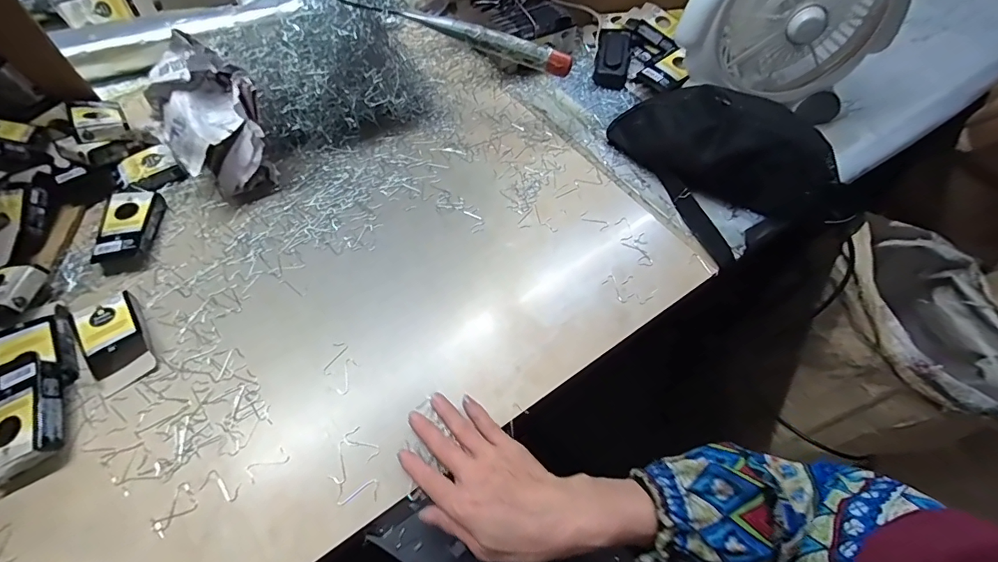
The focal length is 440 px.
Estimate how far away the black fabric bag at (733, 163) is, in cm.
52.9
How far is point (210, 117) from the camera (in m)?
0.471
